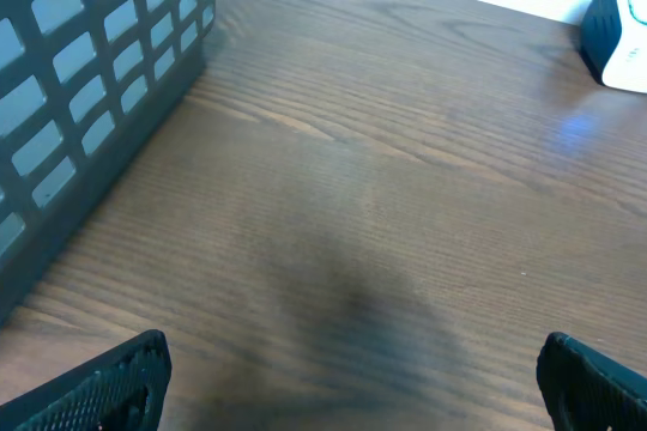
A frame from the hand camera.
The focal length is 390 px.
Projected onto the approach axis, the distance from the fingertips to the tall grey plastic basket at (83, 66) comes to 4.4 in.
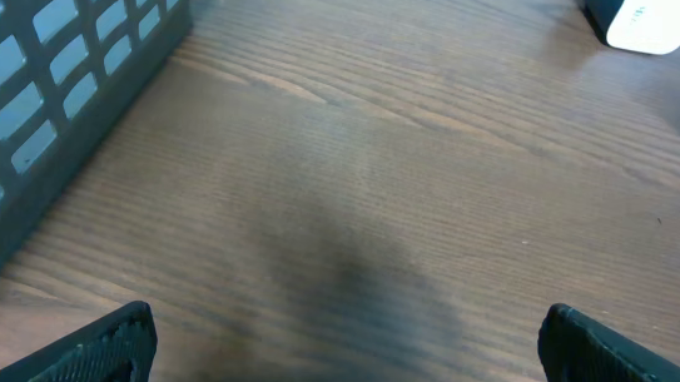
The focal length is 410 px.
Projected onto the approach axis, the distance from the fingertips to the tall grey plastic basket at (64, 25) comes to 4.4 in.
